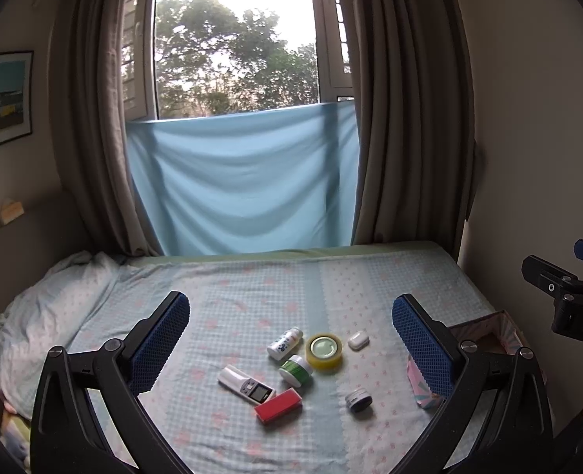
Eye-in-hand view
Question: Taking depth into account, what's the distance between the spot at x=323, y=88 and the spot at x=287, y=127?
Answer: 25.9 cm

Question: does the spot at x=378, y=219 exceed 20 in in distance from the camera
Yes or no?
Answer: yes

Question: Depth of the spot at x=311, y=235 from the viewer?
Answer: 129.5 cm

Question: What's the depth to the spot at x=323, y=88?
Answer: 97.1 cm

